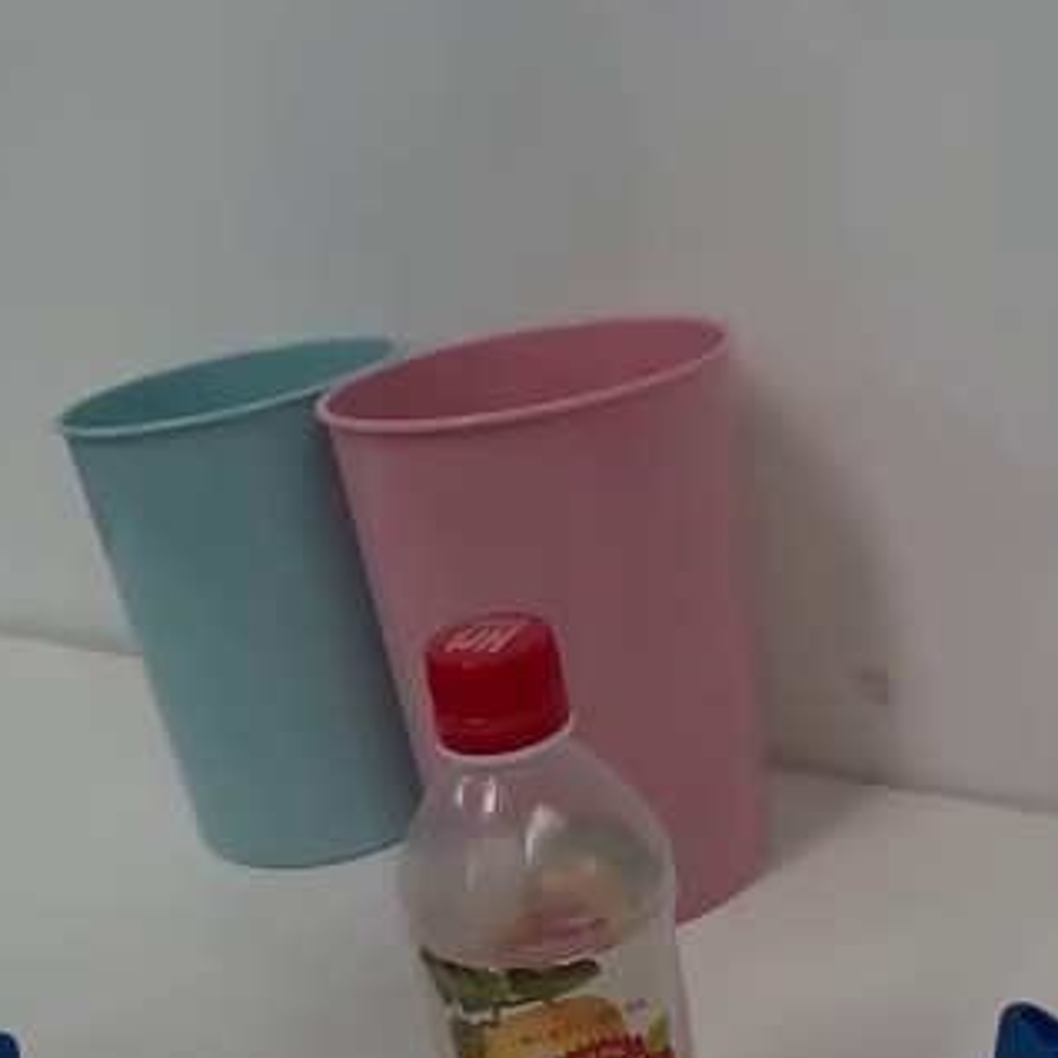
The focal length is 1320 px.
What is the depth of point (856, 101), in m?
0.490
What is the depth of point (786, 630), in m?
0.605
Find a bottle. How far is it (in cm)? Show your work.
Position in the image: (563, 1013)
Edges: (438, 1021), (680, 973)
Span in the image = √((680 − 438)² + (1021 − 973)²) = 247 px
True span ≈ 6.0 cm
Depth = focal length × true span ÷ span in the image = 1320 × 6.0 ÷ 247 = 32.1 cm
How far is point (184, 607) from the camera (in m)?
0.576
